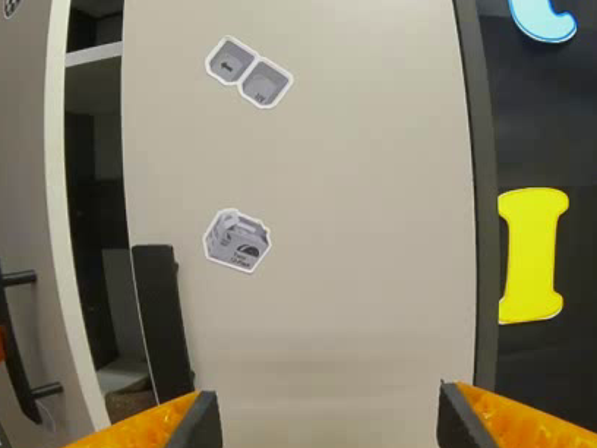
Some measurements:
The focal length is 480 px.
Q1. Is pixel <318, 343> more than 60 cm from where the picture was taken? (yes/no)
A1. No.

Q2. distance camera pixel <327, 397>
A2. 33.9 cm.

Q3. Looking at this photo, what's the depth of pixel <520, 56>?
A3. 87.0 cm.

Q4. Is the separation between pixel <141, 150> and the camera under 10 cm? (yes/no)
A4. No.

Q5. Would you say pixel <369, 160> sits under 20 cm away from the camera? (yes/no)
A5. No.

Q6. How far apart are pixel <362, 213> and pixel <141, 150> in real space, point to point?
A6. 16.8 cm.

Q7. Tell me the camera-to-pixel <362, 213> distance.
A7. 31.8 cm.

